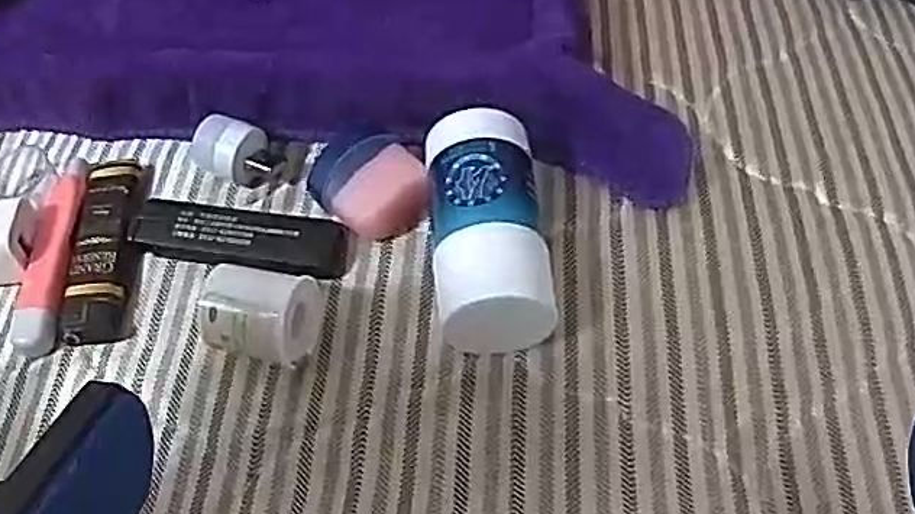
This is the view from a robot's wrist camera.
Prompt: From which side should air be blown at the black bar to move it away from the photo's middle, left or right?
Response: Right.

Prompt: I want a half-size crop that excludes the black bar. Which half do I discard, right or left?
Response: Left.

